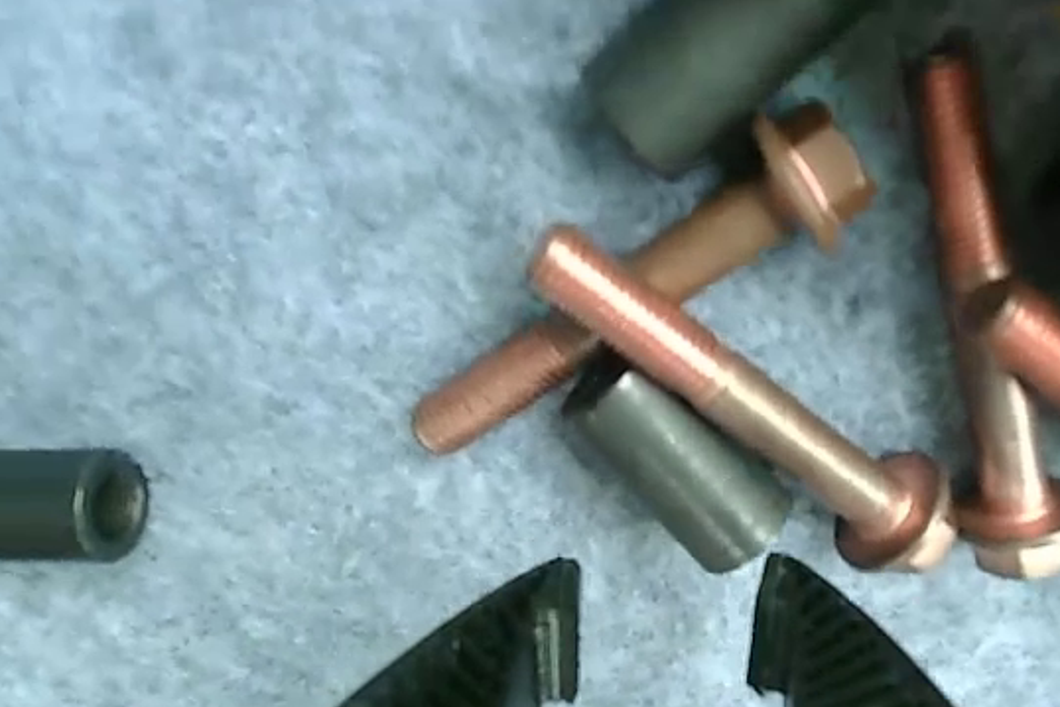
the grey sleeve at (680, 467) - width	0.014 m.
the grey sleeve at (680, 467) maximum length	0.037 m.
camera-to-dark sleeve at (728, 24) distance	0.102 m.
